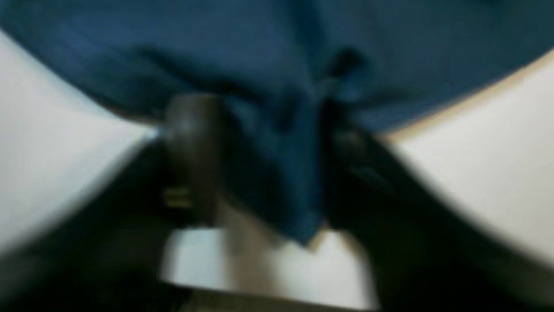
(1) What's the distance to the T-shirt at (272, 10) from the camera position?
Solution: 9.8 cm
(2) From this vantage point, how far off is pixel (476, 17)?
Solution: 10.9 cm
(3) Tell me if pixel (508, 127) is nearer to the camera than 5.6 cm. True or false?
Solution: False
